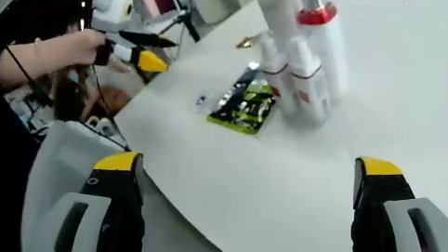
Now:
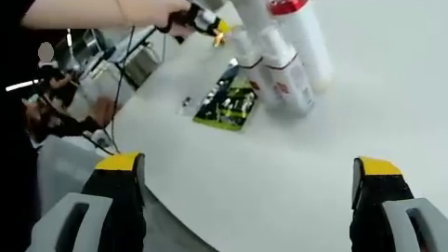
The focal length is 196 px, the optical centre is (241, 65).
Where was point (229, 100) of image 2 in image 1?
[245, 104]
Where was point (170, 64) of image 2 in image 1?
[184, 62]
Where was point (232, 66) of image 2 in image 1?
[250, 69]
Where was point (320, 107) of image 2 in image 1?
[335, 117]
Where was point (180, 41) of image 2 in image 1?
[196, 39]
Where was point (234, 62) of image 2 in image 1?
[253, 66]
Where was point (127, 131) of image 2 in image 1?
[135, 123]
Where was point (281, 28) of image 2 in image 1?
[309, 38]
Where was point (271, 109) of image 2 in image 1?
[289, 116]
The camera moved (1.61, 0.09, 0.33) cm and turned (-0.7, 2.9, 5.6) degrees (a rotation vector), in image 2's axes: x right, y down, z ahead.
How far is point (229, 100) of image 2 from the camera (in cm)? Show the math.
Match in image 1: (245, 104)
Lens distortion: small
Corrected for the turn = (245, 104) rotated by (0.7, -2.9, -5.6) degrees = (239, 101)
Disparity in x = 239 - 229 = 10 px
Pixels from centre = 239 - 241 = -2 px
Depth = (focal length * move right - pixels from centre * move ahead) / disparity = (196 * 1.61 - (-2) * 0.33) / 10 = (315.56 - (-0.66)) / 10 = 316.22 / 10 = 31.6 cm
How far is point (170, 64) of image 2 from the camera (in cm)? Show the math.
Match in image 1: (184, 62)
Lens distortion: small
Corrected for the turn = (184, 62) rotated by (0.7, -2.9, -5.6) degrees = (173, 66)
Disparity in x = 173 - 170 = 3 px, too small to triangulate
Depth ≈ 62.9 cm
